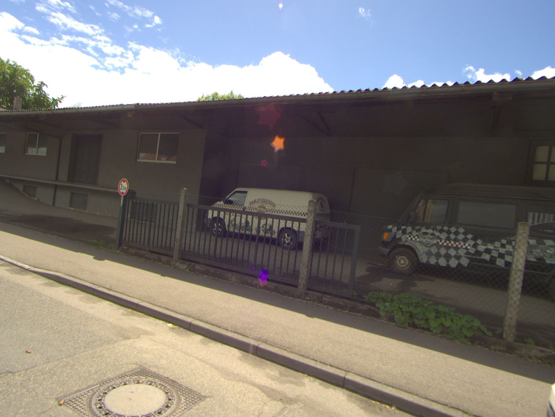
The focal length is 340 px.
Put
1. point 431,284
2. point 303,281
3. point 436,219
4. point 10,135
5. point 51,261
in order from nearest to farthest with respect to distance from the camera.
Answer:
point 303,281, point 51,261, point 431,284, point 436,219, point 10,135

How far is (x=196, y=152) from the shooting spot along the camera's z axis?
1388 centimetres

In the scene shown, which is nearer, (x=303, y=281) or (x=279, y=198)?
(x=303, y=281)

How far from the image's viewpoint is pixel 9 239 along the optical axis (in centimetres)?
853

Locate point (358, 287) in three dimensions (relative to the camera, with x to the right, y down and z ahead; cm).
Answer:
(159, 151, 685)

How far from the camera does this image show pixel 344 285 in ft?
22.9

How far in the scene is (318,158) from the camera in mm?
13043

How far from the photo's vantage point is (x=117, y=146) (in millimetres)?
16209

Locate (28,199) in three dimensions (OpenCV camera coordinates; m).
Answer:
(-14.41, -0.48, 18.98)

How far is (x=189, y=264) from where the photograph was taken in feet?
24.0

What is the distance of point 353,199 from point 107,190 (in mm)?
11071

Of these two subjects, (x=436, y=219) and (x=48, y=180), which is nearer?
(x=436, y=219)

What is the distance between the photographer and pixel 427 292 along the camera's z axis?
7.24 meters

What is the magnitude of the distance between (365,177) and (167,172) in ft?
26.8

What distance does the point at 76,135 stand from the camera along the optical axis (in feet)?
59.7

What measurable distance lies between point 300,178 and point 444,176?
4.91 meters

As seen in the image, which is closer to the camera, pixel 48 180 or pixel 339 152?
pixel 339 152

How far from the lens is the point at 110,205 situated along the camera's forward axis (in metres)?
16.2

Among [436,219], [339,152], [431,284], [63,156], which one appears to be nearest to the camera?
[431,284]

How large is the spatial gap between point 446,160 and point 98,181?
50.8ft

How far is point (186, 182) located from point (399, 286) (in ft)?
31.2

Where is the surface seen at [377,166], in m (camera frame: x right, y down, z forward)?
(3.43, -1.37, 12.03)

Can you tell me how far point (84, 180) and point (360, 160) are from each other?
14241 mm
